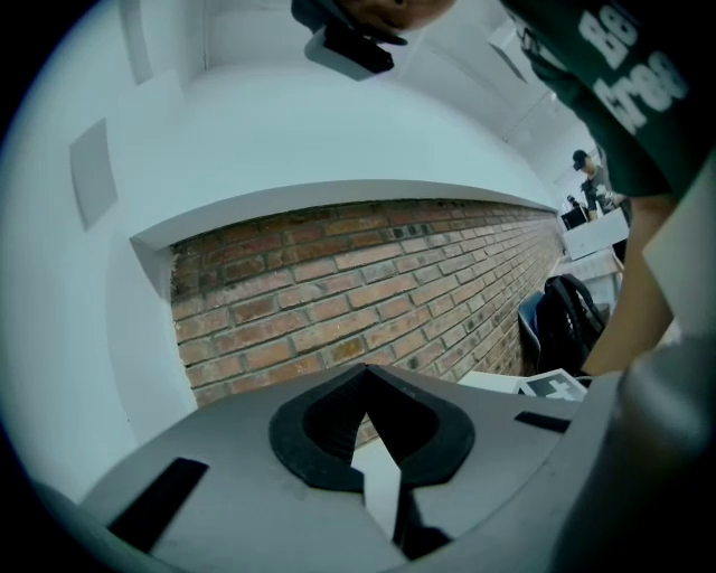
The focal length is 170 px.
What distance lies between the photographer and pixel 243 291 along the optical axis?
376 millimetres

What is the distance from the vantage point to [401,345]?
0.451 metres

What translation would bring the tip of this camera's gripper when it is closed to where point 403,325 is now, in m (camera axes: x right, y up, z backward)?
(0.120, -0.062, -0.360)

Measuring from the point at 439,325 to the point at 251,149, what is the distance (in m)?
0.756

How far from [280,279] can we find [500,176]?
142.7 cm

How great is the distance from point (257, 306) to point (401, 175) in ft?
1.792

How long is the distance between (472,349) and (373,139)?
826 mm

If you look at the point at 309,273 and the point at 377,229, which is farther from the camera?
the point at 377,229

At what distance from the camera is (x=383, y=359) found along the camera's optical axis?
425 millimetres

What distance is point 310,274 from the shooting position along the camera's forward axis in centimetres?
43.6

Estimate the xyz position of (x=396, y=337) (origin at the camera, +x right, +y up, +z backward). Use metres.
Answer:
(0.105, -0.146, -0.454)

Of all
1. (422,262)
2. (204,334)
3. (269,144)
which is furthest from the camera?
(422,262)

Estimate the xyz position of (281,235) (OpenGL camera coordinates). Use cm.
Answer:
(-21.9, 14.1, -44.3)

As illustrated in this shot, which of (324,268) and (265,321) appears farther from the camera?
(324,268)

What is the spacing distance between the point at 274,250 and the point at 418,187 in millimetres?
501

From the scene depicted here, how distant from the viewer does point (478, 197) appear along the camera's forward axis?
71.4cm

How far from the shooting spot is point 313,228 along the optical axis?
0.476m

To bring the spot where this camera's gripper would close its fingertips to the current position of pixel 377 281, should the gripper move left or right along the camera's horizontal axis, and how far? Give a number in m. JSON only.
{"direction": "right", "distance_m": 0.046}

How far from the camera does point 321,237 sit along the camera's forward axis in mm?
475

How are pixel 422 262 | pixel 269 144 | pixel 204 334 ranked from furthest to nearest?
pixel 422 262 → pixel 269 144 → pixel 204 334

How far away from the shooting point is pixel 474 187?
1.969ft

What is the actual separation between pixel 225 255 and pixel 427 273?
620mm

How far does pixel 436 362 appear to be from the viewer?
18.43 inches

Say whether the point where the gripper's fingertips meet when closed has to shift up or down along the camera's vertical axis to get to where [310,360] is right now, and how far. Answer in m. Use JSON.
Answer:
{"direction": "down", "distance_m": 0.128}

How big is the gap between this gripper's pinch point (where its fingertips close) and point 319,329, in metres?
0.317

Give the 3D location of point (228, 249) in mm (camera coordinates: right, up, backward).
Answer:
(-357, 100, -391)

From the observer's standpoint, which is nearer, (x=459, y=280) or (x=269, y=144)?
(x=269, y=144)
